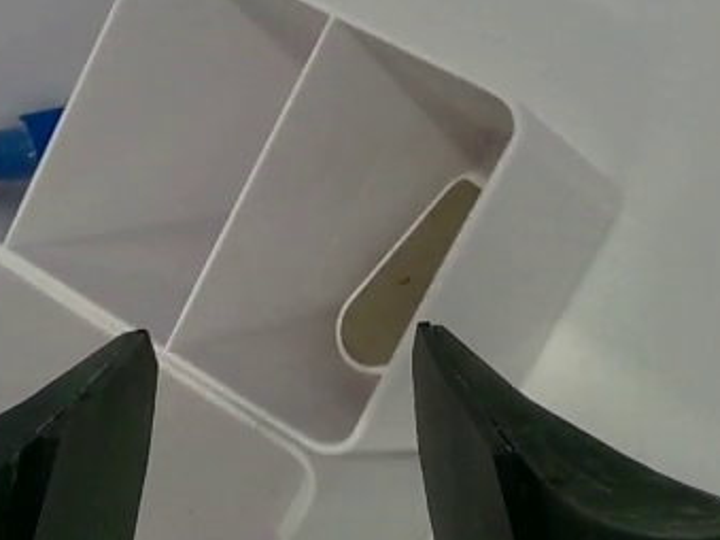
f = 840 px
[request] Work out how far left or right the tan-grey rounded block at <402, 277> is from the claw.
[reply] Estimate: 3.1 cm right.
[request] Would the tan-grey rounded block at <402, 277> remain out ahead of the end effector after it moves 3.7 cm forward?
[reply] yes
